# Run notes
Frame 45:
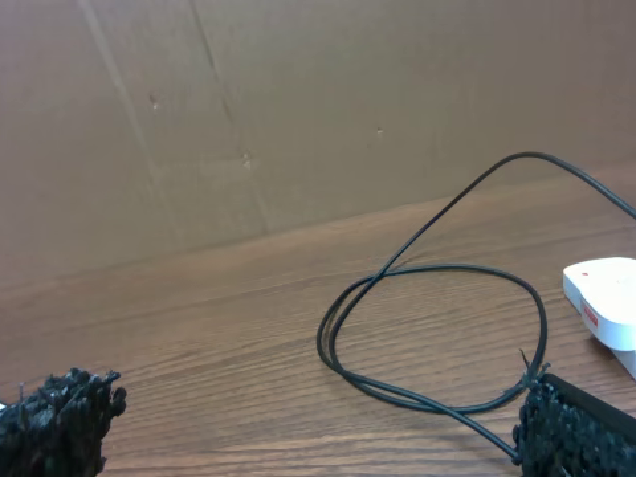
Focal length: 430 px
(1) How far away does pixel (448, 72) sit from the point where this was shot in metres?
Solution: 0.547
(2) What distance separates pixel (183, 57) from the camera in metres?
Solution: 0.566
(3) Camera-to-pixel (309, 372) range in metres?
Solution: 0.371
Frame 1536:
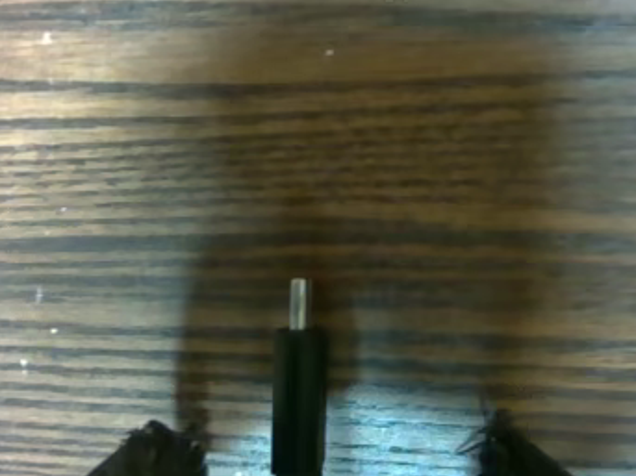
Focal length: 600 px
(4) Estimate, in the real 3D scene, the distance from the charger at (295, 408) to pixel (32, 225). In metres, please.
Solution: 0.052
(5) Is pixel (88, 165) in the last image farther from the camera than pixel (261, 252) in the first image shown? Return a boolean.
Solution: false
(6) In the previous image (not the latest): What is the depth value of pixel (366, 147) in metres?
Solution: 0.599
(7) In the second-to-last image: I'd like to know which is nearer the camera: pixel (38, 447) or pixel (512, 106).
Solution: pixel (38, 447)
